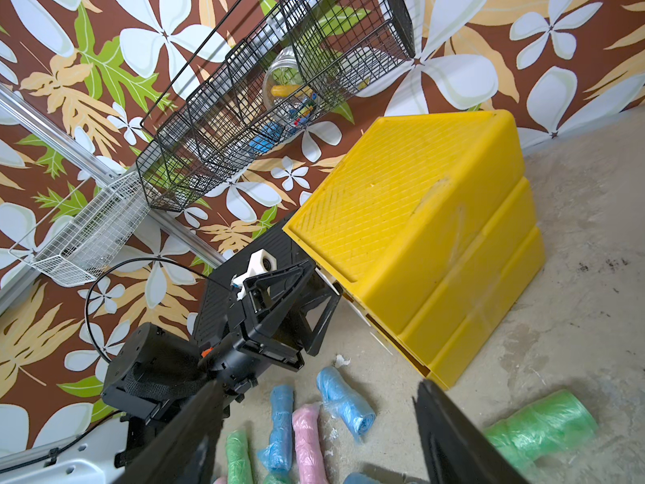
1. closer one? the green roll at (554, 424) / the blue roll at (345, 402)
green roll
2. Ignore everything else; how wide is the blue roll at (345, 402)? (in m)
0.046
